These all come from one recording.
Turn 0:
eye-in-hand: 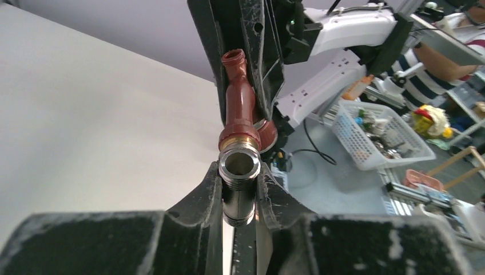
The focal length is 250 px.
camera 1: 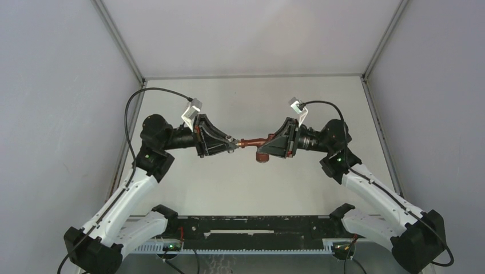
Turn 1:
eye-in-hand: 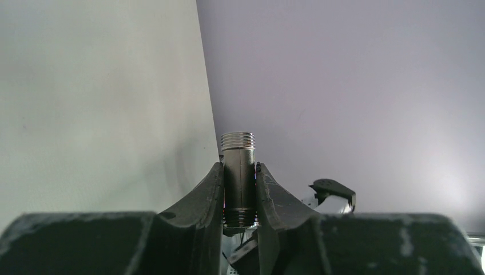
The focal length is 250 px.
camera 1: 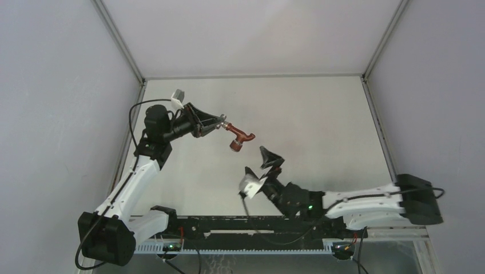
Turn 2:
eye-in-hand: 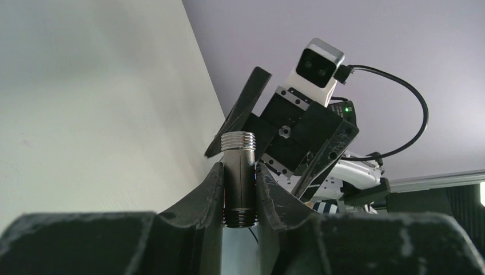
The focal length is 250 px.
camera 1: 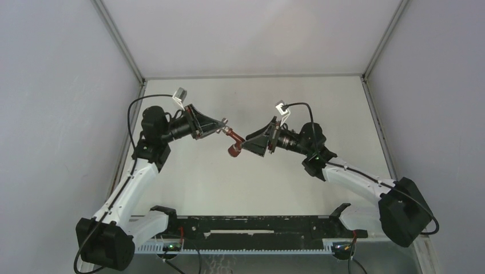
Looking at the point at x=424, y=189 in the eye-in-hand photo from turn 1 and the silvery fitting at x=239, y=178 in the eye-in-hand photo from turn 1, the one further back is the point at x=424, y=189 in the eye-in-hand photo from turn 1.
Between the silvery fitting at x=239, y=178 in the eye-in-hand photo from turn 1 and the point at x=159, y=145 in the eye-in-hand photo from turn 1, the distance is 45.9 cm.
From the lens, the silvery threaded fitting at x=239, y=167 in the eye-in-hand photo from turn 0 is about 13.0 cm away.
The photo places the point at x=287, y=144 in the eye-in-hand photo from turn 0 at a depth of 73.7 cm.
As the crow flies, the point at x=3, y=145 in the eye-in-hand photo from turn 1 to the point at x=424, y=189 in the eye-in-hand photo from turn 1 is 101.6 cm.
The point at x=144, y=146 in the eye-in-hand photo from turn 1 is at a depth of 49.6 cm.
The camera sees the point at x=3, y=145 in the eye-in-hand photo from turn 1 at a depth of 26.8 cm.
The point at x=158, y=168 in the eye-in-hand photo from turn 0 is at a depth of 51.6 cm.
